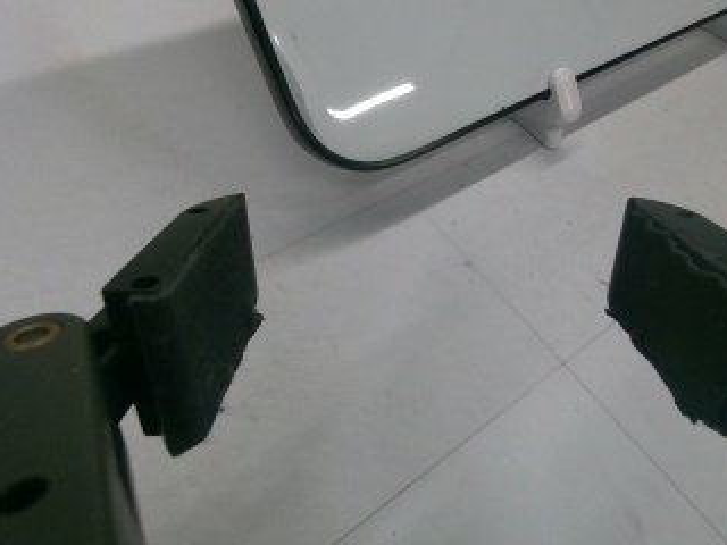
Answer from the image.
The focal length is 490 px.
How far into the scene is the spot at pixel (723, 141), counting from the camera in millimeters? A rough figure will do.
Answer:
In this image, the depth of the spot at pixel (723, 141) is roughly 234 millimeters.
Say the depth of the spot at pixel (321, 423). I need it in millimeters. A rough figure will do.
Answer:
The picture puts the spot at pixel (321, 423) at a depth of 152 millimeters.
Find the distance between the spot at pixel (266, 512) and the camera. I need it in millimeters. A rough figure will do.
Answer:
The depth of the spot at pixel (266, 512) is 138 millimeters.
